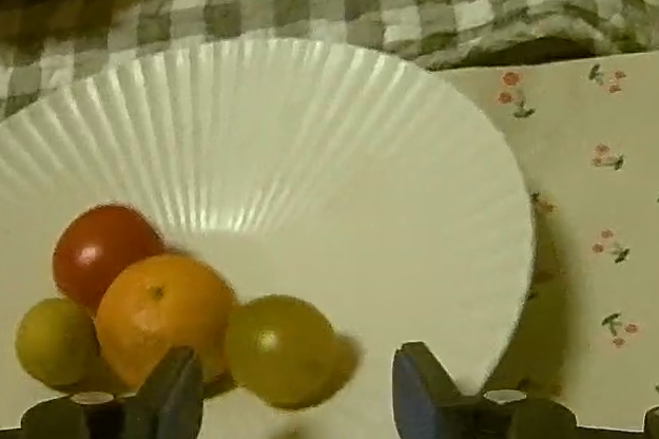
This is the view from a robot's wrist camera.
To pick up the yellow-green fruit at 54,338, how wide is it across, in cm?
Approximately 2.5 cm.
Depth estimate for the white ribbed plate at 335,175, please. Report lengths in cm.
Maybe 27.3 cm.
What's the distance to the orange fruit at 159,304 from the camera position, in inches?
It's roughly 8.4 in from the lens.
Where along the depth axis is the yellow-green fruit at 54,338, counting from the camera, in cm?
22.1 cm or so.
